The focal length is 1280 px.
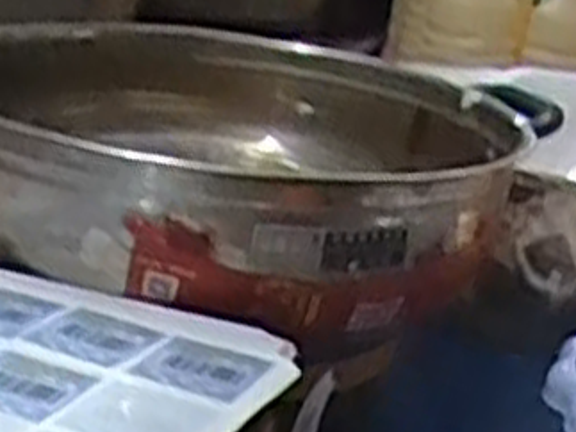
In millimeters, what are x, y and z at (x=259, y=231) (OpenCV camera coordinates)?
(-13, 7, 565)

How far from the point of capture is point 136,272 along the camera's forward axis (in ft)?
1.889

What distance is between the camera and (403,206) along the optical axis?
1.921 feet

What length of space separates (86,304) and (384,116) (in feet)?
1.031

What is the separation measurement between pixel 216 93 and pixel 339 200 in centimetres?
34.6

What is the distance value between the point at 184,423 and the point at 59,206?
0.470 feet

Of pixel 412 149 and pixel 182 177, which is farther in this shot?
pixel 412 149

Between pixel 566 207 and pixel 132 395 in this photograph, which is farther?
pixel 566 207

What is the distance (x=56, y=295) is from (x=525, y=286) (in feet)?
1.393

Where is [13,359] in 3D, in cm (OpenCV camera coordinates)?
(-11.0, 5.8, 51.5)

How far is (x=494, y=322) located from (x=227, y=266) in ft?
1.317

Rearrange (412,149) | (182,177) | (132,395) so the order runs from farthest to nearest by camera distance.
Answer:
(412,149) > (182,177) > (132,395)

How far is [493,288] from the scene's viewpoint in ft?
2.999

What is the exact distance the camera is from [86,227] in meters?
0.576

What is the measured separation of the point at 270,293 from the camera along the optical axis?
57.9cm

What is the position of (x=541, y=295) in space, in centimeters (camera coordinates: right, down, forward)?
(17.9, 5.6, 90.3)

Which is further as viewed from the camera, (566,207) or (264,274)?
(566,207)

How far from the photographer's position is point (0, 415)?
1.551 feet

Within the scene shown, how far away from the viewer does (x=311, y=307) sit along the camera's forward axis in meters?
0.589

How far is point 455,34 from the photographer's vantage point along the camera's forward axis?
1.490 meters

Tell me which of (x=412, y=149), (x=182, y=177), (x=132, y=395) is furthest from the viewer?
(x=412, y=149)

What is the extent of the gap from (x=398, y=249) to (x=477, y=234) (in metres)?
0.065

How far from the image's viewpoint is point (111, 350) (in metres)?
0.529
